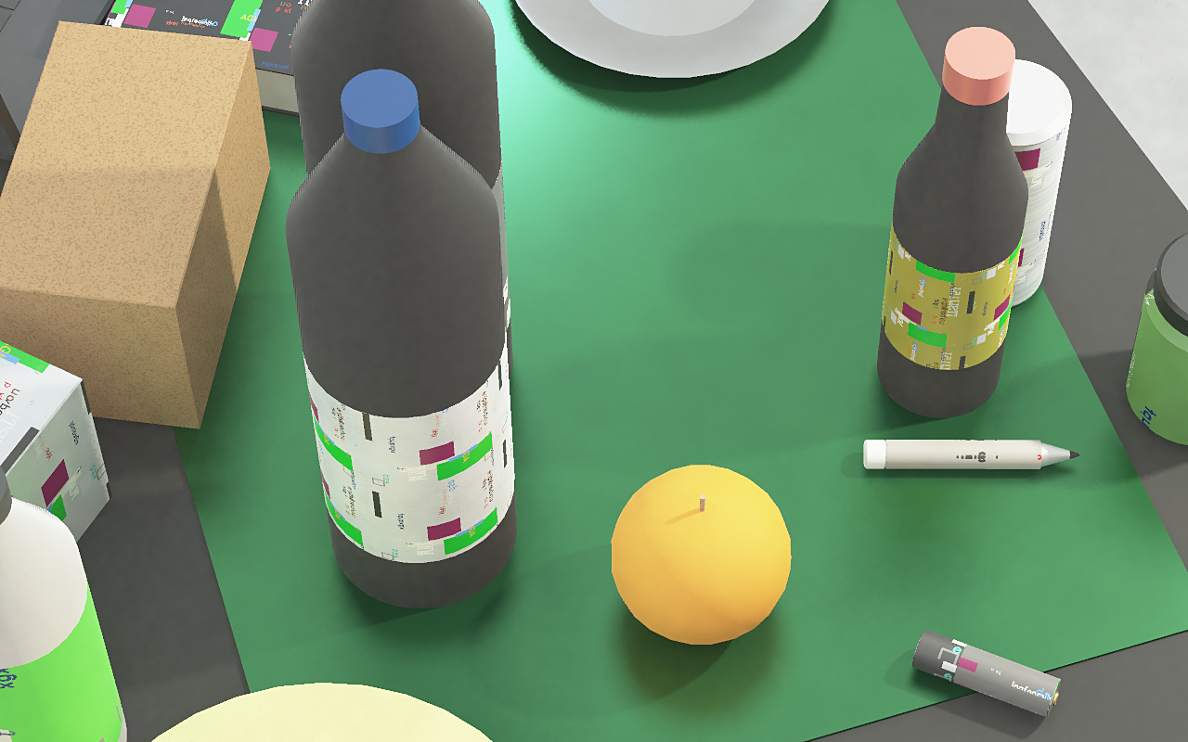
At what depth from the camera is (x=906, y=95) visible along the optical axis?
1618 mm

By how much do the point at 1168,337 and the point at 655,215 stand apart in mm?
281

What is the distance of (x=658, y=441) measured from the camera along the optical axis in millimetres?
1492

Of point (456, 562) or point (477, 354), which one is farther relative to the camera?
point (456, 562)

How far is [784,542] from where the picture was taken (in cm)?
139.4

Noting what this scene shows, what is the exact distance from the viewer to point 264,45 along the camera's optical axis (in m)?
1.599

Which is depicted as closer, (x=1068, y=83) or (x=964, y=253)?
(x=964, y=253)

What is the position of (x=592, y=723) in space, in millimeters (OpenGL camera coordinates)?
(-1, -160, -1402)

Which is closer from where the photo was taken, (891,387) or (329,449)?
(329,449)

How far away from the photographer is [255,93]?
1.538 m

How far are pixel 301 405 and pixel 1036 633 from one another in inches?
14.56

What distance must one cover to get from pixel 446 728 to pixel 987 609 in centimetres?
25.7

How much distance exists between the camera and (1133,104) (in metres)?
2.651

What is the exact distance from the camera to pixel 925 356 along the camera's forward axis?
146.0 cm

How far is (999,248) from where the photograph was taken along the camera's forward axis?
139.7cm

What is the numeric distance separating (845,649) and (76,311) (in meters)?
0.388

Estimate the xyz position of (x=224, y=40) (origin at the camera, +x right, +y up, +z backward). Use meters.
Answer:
(-0.181, 0.162, -1.513)
